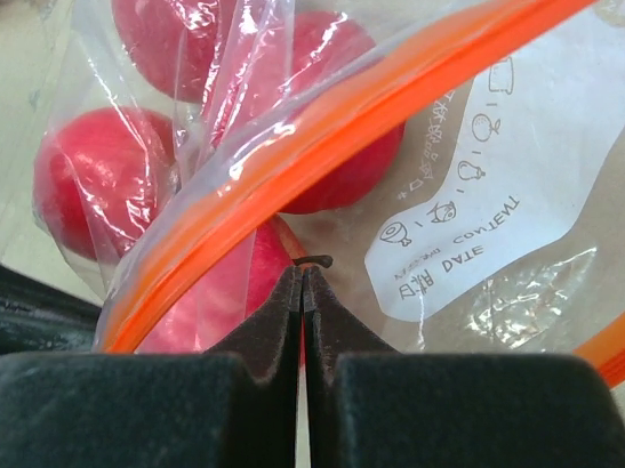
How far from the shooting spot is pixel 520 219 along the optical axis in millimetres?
167

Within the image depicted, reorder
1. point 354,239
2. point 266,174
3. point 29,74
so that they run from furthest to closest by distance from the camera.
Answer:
point 29,74 → point 354,239 → point 266,174

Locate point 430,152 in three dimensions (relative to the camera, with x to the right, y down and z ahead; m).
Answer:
(0.048, -0.034, 0.185)

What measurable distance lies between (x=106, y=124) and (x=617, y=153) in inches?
8.20

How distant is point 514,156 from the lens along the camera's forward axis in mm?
169

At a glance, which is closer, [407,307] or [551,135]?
[551,135]

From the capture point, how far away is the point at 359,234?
20.0 centimetres

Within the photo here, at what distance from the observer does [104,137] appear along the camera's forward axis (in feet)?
0.66

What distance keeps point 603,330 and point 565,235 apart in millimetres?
34

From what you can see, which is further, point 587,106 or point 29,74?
point 29,74

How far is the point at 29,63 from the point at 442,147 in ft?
1.14

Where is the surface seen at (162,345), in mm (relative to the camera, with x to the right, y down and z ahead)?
(-51, 38, 151)

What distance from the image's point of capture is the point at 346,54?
0.16 m

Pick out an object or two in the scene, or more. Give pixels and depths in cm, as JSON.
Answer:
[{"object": "zip strip", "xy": [355, 119], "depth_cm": 9.3}]

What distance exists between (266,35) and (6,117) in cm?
31.7

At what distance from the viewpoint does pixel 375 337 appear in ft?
0.29

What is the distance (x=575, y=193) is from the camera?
0.16 meters

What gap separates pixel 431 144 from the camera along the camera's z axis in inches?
7.28
